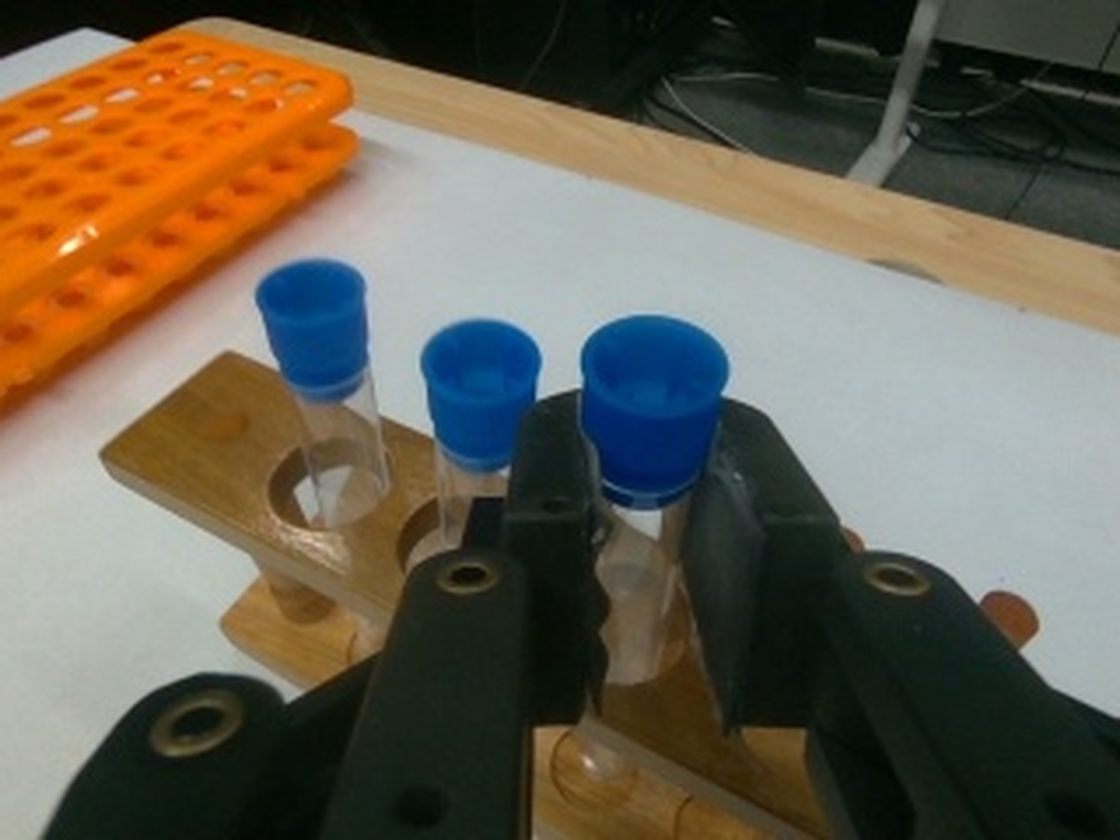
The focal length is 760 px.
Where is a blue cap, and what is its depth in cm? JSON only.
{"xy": [477, 358], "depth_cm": 10.6}
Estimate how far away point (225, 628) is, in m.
0.199
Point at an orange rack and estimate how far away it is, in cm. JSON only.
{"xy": [15, 225], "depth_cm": 27.1}
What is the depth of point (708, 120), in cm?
173.9
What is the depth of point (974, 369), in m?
0.280
